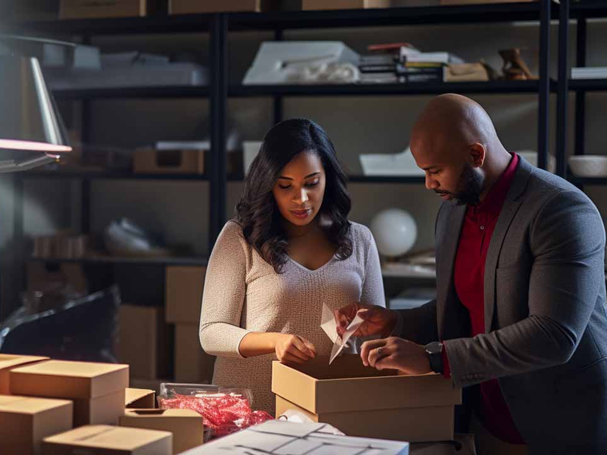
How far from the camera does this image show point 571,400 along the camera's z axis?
70.8 inches

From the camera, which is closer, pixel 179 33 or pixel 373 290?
pixel 373 290

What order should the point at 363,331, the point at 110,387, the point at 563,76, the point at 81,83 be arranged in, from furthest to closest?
the point at 81,83 > the point at 563,76 > the point at 363,331 > the point at 110,387

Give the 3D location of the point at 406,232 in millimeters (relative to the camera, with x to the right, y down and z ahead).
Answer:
(448, 21, 3609)

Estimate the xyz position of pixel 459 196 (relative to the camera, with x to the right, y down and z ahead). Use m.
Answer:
(0.35, -0.07, 1.88)

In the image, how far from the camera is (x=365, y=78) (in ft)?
11.6

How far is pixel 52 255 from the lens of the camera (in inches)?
154

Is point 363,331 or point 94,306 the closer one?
point 363,331

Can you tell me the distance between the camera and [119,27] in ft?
12.4

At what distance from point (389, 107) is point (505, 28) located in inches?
25.0

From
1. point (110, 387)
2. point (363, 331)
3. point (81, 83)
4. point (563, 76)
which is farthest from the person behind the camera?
point (81, 83)

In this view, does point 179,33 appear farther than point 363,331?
Yes

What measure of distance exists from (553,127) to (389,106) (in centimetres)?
77

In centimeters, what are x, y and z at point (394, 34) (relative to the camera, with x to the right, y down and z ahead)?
(43, -92, 392)

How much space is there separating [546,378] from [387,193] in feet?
7.33

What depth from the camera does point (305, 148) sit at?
7.06 feet

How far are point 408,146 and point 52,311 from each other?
1.80 metres

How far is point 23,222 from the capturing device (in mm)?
4084

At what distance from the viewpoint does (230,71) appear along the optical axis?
4.13m

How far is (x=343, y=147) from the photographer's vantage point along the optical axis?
13.2ft

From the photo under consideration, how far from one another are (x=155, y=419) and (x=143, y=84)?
2632 millimetres

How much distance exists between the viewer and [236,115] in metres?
4.11

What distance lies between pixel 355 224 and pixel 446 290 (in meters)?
0.44
